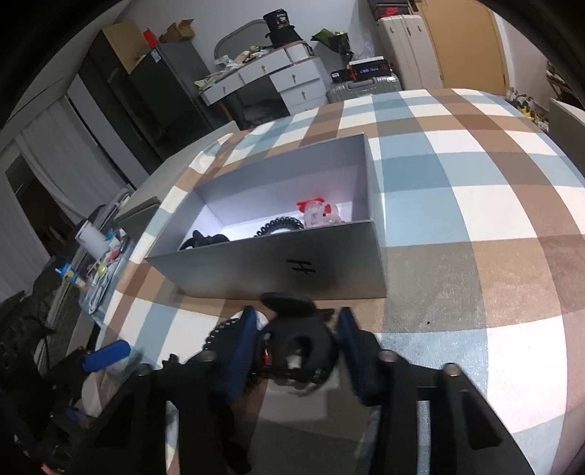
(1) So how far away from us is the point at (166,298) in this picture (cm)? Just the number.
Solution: 22.3
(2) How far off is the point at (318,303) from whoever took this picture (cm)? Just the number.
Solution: 14.6
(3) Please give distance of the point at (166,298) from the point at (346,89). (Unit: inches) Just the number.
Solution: 54.4
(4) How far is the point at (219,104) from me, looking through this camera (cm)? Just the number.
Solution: 154.8
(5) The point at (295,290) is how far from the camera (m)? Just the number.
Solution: 0.142
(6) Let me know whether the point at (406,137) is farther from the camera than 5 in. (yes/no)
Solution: yes
